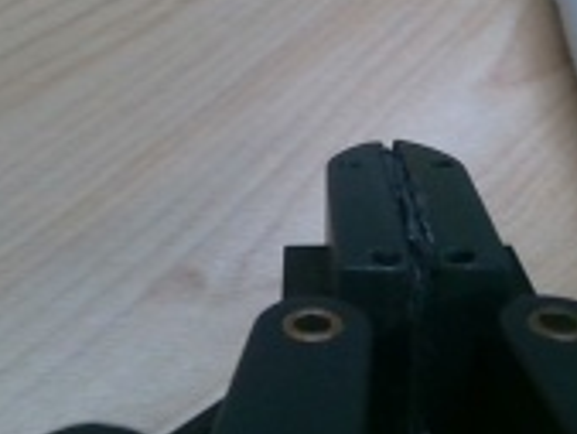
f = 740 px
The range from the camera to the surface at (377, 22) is 0.160 meters.
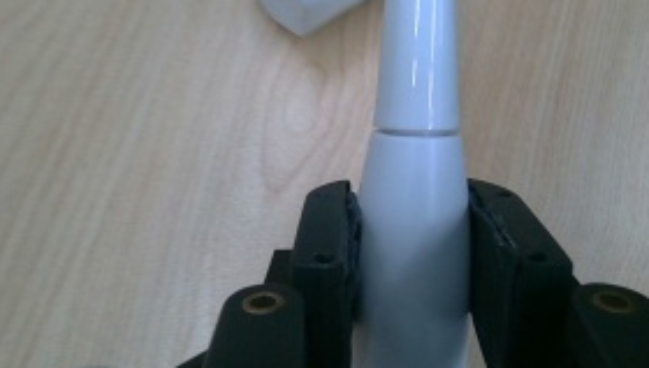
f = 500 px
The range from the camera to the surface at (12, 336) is 0.153 meters.
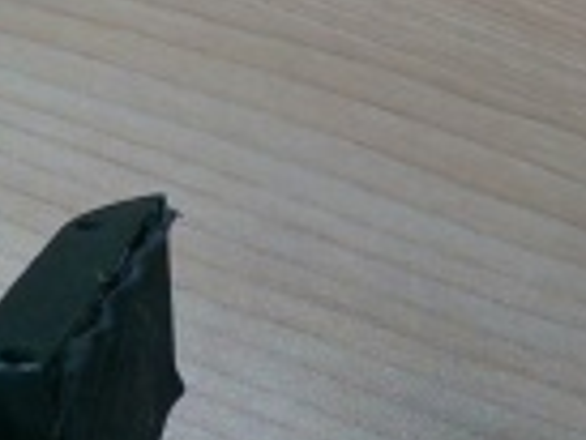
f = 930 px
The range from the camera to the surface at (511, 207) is 0.154 meters.
